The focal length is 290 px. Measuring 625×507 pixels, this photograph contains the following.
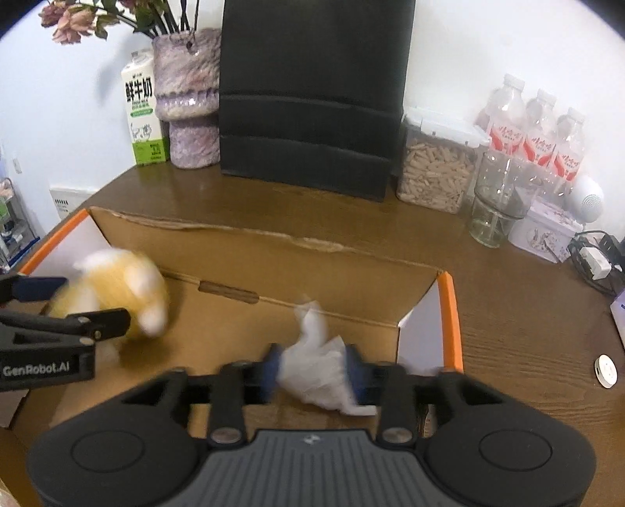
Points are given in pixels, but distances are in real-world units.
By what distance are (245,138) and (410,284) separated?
12.69 inches

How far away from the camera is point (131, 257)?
203mm

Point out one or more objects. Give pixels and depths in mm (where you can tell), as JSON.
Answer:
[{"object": "crumpled white tissue", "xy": [316, 371], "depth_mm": 185}, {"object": "glass jar", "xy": [496, 199]}, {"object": "small white disc", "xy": [605, 371]}, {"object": "box", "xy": [249, 234], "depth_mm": 201}]

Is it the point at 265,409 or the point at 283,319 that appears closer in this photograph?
the point at 265,409

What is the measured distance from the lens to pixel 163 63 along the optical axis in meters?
0.296

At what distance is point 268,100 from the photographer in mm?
331

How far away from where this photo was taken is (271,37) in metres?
0.268

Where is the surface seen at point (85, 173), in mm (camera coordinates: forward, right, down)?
(670, -732, -347)

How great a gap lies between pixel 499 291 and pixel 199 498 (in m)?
0.326

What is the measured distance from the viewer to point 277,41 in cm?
27.2

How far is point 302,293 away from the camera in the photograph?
22.9cm

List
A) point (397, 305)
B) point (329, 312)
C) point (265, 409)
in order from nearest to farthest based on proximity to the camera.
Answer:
point (265, 409) < point (397, 305) < point (329, 312)

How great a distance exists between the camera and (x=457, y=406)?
6.4 centimetres

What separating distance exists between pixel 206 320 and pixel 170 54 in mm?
385

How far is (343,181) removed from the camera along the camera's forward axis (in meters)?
0.377

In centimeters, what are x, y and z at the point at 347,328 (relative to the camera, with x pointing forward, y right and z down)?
(22.9, 2.7, 3.8)

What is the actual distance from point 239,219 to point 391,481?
13.14 inches
